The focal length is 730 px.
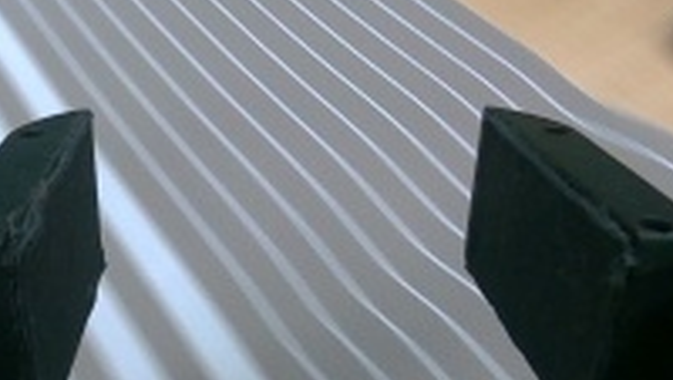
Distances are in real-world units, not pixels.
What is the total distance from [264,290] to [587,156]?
0.422 feet

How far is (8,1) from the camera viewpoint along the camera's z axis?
28.5cm

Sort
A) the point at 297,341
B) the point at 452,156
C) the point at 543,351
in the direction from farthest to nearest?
the point at 452,156 → the point at 297,341 → the point at 543,351

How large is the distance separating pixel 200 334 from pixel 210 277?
0.062 feet

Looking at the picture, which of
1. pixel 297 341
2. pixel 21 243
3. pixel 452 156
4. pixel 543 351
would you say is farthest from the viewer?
pixel 452 156

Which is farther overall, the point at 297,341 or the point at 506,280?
the point at 297,341

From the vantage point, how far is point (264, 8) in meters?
0.288

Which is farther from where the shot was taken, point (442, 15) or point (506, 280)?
point (442, 15)

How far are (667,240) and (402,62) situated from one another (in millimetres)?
198

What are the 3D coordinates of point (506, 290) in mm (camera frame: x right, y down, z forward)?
(24, 15, 109)

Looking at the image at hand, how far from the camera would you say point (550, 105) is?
0.263m

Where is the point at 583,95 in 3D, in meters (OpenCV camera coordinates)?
(0.085, -0.033, 0.267)

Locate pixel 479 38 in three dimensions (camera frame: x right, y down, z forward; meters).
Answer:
(0.052, -0.057, 0.282)

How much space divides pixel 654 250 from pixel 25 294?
2.67 inches

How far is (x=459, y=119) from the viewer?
25.7 cm

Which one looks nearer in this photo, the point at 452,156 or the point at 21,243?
the point at 21,243

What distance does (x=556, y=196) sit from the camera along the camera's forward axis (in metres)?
0.095

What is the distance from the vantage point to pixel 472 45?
280 millimetres

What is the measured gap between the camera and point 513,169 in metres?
0.106

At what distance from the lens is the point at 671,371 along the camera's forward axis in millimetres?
86

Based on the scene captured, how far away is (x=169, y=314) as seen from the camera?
206 millimetres

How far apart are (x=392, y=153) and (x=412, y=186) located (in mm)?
15

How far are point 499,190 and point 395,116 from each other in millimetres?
149
